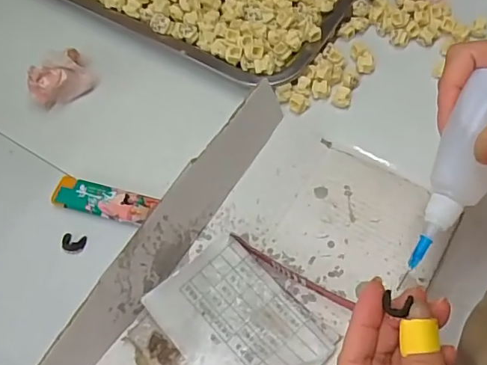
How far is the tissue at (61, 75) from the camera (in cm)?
38.5
